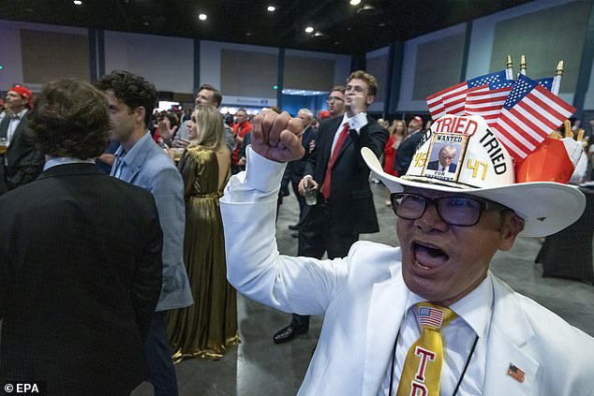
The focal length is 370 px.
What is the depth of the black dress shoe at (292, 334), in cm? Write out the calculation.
Edges: (273, 342), (307, 325)
Actual size across the view ≈ 29.3 cm
Size in the image = √((307 - 273)² + (342 - 325)²) = 38 px
Distance = focal length · actual size / size in the image = 370 · 29.3 / 38 = 285.3 cm
